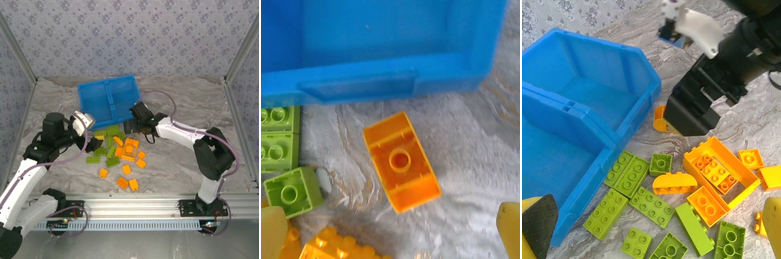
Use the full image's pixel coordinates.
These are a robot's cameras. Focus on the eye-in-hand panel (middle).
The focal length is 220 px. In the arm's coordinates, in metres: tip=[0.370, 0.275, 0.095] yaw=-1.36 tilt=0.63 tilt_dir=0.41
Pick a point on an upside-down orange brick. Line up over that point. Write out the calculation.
Upside-down orange brick: at (401, 162)
Going straight down, the gripper lands at: (401, 199)
Error right in the image ≈ 0.001 m
Error up in the image ≈ 0.024 m
Image right, in the arm's axes = (cos(yaw), sin(yaw)) = (cos(-1.36), sin(-1.36)) = (0.209, -0.978)
Image up, in the arm's axes = (-sin(yaw), cos(yaw)) = (0.978, 0.209)
Move = error right × image right + error up × image up = 0.001 × (0.209, -0.978) + 0.024 × (0.978, 0.209) = (0.024, 0.004) m
Target = tip + move = (0.370, 0.275) + (0.024, 0.004) = (0.394, 0.279) m
Length of the move = √(0.024² + 0.004²) = 0.024 m
Already lined up (within 0.02 m)? 0.024 ≥ 0.02, so no
